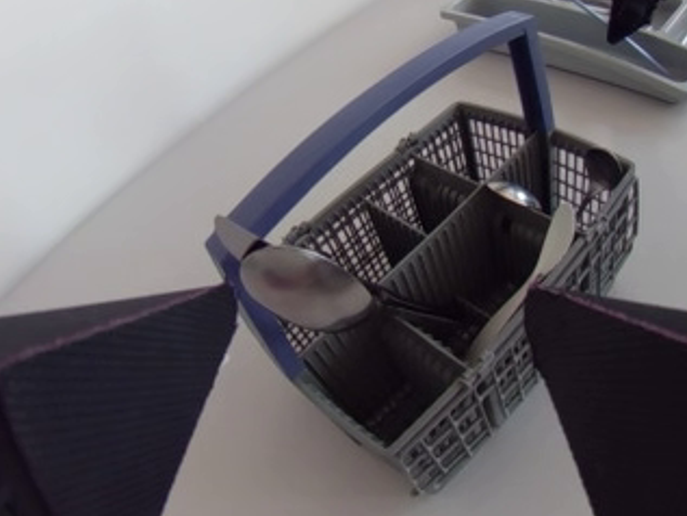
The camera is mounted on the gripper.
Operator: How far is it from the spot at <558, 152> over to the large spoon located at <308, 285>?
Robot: ~21.8 centimeters.
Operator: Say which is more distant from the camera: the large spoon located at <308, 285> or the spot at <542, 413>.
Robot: The spot at <542, 413>.
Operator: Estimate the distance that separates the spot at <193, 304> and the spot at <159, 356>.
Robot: ~1.5 centimeters.
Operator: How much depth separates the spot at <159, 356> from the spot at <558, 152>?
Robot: ~22.8 centimeters.
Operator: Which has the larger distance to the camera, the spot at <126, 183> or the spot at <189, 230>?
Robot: The spot at <126, 183>.
